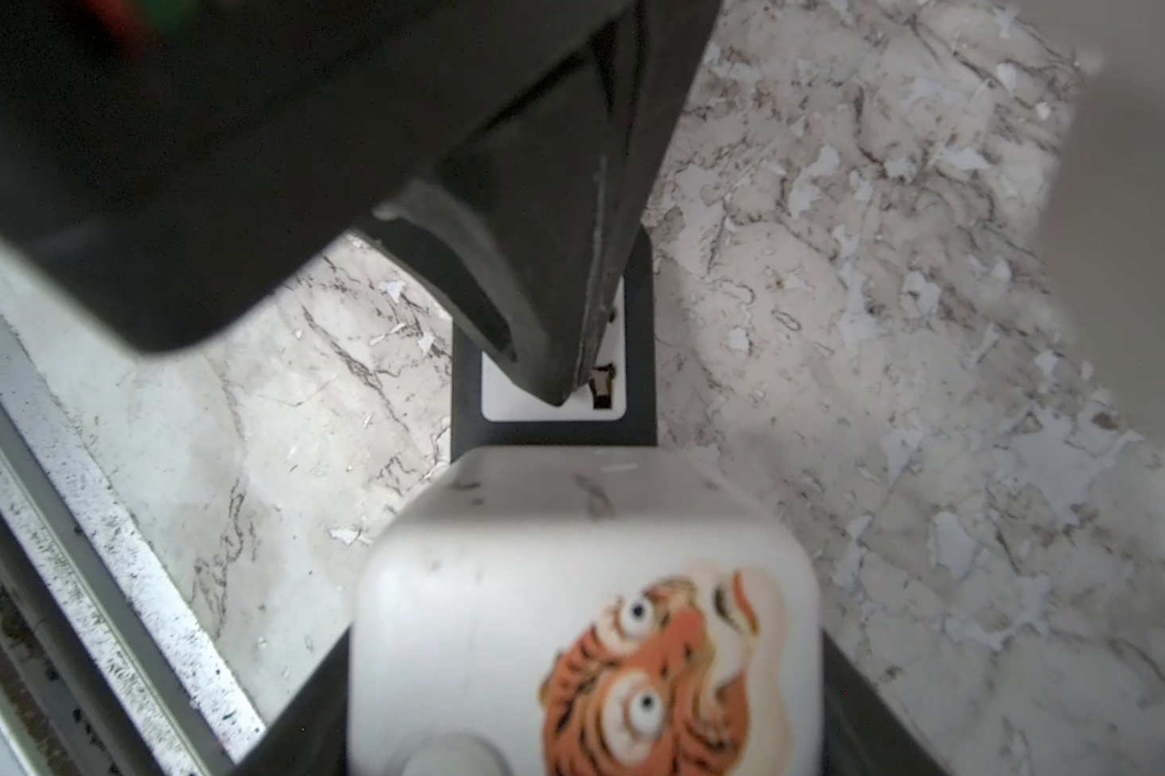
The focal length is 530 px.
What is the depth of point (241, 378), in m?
0.162
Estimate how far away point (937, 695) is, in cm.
14.4
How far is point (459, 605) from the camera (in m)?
0.059
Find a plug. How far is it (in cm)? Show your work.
Pixel: (580, 629)
Opposite edges: (354, 622), (819, 622)
Span in the image = 819 - 354 = 465 px
Real span ≈ 5.4 cm
Depth = focal length × real span / span in the image = 530 × 5.4 / 465 = 6.2 cm
